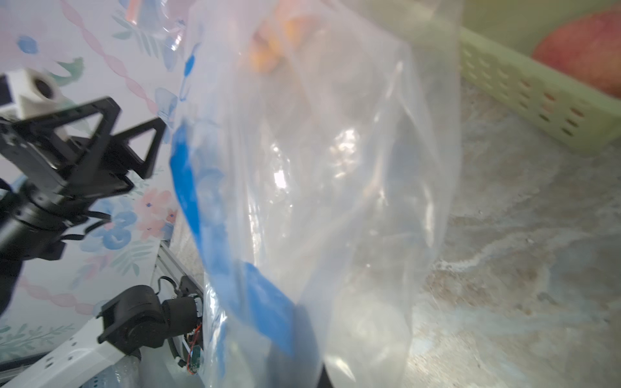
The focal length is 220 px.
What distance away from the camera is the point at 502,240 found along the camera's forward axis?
17.4cm

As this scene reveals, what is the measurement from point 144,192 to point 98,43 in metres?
0.342

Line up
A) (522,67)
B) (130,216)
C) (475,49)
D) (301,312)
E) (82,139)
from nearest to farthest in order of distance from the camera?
(301,312), (522,67), (475,49), (82,139), (130,216)

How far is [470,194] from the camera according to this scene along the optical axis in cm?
19.1

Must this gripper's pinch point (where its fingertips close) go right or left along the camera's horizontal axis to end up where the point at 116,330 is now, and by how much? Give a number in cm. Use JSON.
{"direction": "left", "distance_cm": 26.6}

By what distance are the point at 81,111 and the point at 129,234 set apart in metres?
0.515

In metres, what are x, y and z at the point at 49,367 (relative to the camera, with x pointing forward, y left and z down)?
(0.302, 0.344, 0.225)

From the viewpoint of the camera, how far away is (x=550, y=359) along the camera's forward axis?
0.148 meters

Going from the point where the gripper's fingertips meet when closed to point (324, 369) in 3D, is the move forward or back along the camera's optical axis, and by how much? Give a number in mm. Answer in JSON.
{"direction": "back", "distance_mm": 33}

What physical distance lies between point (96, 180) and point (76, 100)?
1.438 feet

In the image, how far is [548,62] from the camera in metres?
0.133

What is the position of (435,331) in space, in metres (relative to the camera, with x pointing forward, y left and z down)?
(0.191, -0.122, 0.113)

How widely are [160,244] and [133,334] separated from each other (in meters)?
0.369

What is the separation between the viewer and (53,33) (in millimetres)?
456

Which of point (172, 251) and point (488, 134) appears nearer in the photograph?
point (488, 134)

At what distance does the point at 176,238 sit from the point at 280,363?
618mm

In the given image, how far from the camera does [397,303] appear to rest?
0.699 ft

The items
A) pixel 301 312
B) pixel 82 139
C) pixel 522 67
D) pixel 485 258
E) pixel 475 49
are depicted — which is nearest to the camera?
pixel 301 312

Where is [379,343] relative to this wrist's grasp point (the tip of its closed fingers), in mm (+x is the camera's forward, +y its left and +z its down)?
(119, -81, 87)

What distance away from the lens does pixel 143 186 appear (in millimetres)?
606

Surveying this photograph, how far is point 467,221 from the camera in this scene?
0.189 meters

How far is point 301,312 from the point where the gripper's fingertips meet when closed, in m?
0.012

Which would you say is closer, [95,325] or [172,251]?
[95,325]

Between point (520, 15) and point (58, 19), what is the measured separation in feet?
2.539

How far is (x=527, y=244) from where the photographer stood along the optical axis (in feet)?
0.540

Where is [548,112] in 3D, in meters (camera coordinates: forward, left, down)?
(0.141, -0.164, -0.050)
